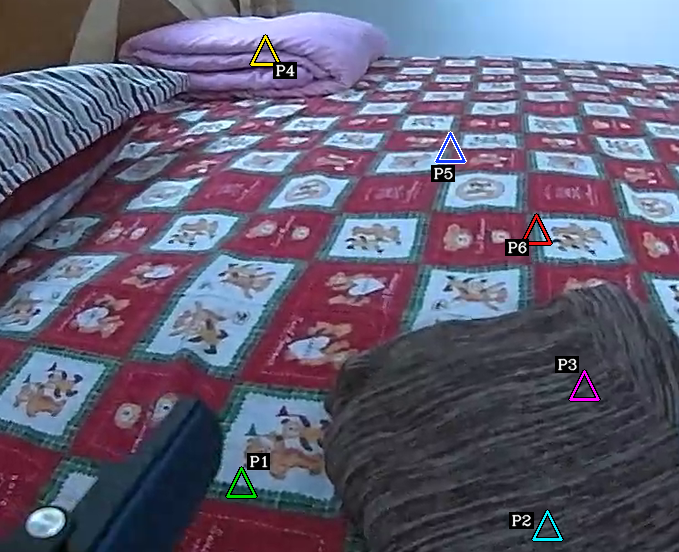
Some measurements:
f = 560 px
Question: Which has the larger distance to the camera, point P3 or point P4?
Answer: point P4

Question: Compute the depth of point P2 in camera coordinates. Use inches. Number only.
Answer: 7.7

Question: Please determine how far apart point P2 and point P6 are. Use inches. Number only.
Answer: 12.1

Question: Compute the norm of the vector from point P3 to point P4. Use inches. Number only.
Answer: 33.0

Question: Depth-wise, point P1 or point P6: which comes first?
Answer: point P1

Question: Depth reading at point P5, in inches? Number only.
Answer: 25.3

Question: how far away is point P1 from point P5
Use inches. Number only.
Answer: 19.4

